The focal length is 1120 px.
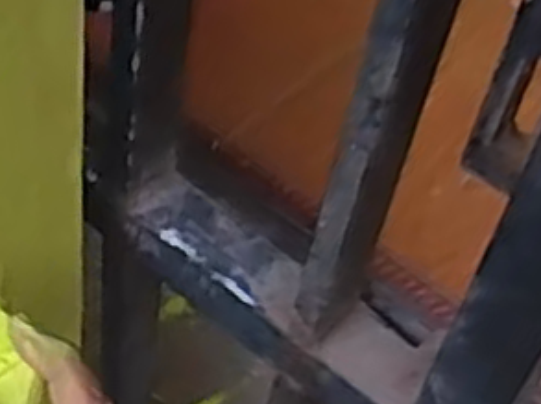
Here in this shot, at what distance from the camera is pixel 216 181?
3.424ft

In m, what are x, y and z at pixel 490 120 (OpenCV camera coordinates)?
(0.079, -0.029, 0.416)

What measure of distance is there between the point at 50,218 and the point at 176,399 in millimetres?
491

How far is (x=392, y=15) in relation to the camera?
0.360m

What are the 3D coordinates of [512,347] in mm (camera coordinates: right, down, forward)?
(87, 53, 409)

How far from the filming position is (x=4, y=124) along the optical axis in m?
0.403

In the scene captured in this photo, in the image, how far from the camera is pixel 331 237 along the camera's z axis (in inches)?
17.34

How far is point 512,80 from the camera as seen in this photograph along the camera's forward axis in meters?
0.398

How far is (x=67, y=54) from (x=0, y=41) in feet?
0.128

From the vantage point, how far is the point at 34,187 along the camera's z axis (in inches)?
17.41

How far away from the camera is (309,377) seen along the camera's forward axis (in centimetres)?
50.6

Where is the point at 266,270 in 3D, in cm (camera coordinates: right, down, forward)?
(-0.2, 3.2, 52.3)

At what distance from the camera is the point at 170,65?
1.581 feet

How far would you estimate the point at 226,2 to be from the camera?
1.064 meters

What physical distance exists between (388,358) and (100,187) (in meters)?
0.159
